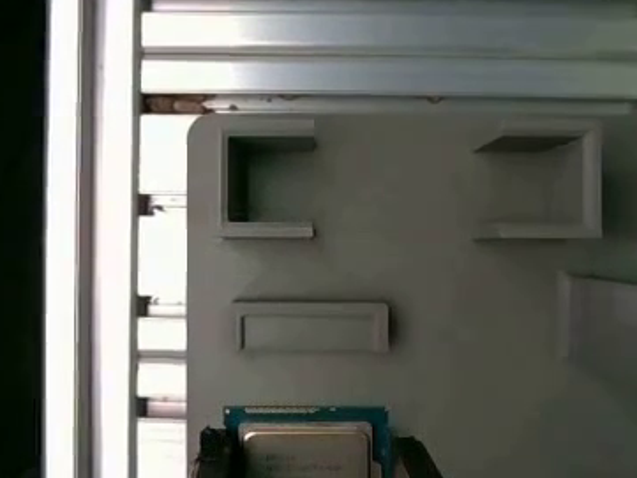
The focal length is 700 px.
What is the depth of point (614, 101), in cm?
27.0
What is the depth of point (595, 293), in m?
0.238
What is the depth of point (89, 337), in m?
0.279
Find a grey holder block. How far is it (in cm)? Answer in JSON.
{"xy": [542, 163], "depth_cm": 26.3}
